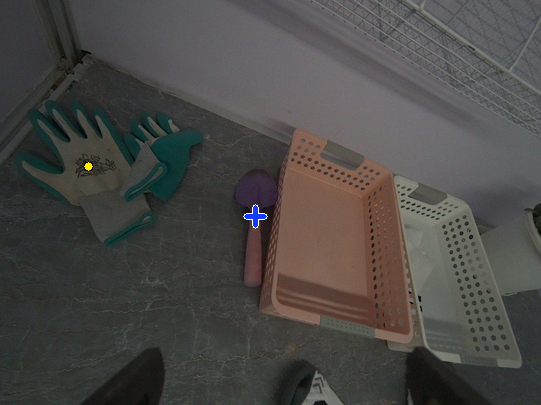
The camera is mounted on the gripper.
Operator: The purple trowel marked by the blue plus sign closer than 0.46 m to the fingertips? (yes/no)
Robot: Yes.
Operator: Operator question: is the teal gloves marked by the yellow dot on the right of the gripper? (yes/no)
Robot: No.
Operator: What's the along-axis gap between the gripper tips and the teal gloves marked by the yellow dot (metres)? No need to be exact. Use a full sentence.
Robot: Depth-wise, along the approach, the teal gloves marked by the yellow dot lies in front of the fingers by 0.28 m.
